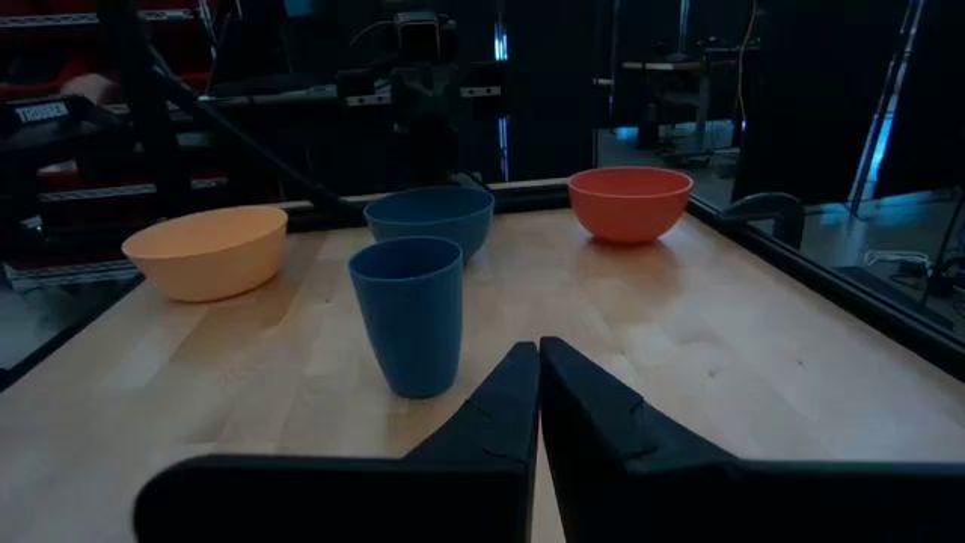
The lateral shift required before the jaws line up with the small cup at (416, 352) is 2.2 inches to the left.
Moving straight along its axis, the tool tip reaches the level of the small cup at (416, 352) after 7.5 inches.
